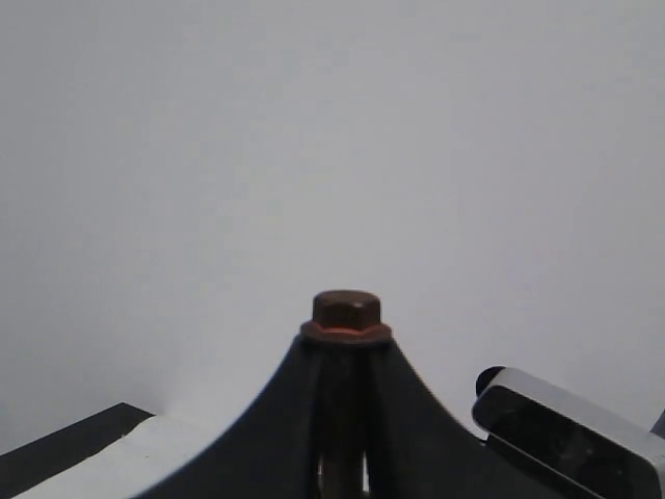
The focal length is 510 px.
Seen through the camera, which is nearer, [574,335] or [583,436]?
[583,436]

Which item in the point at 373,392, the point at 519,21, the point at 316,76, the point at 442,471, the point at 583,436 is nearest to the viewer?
the point at 442,471

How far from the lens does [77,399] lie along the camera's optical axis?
34.23 inches

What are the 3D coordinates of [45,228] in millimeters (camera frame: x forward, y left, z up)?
(848, 472, -2)

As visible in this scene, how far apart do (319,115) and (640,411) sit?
1.804 feet

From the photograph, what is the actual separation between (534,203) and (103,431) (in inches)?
26.37

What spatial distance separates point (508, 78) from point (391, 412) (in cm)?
61.7

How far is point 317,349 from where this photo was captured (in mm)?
104

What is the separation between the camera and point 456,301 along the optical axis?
0.68m

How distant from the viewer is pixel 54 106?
0.81 m

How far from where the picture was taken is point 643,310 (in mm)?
622

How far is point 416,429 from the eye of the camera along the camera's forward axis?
78 millimetres

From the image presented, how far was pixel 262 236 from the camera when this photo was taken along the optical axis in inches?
29.46

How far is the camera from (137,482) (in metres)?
0.64

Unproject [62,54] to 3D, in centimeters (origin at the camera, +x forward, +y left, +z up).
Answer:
(78.6, 41.0, 26.2)

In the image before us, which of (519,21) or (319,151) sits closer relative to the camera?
(519,21)

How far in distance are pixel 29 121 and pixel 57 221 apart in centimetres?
16.4

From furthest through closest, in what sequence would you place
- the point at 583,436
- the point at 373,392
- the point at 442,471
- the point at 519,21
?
the point at 519,21 → the point at 583,436 → the point at 373,392 → the point at 442,471

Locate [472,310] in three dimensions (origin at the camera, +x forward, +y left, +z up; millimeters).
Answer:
(675, -182, -109)

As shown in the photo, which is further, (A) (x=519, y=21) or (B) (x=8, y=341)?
(B) (x=8, y=341)

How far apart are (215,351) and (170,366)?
85 millimetres

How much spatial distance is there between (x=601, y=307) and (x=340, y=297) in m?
0.62

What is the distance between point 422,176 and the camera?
0.67 m
